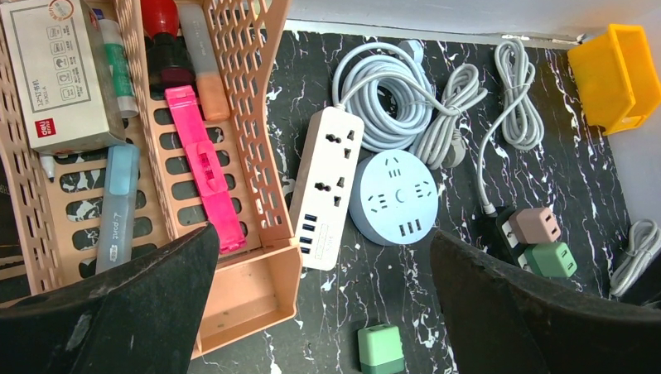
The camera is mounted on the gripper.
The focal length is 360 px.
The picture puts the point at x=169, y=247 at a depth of 11.4 centimeters.
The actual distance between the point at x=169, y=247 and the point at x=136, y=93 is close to 23.8 centimeters.
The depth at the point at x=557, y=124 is 62.0 centimeters.
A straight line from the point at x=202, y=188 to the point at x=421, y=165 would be 24.6 centimeters long.
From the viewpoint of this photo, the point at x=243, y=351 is 32.6 centimeters away.
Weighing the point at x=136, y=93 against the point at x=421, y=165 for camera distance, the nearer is the point at x=136, y=93.
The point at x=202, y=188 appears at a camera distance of 31.8 centimeters.
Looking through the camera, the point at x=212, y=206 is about 32.3 centimeters away.
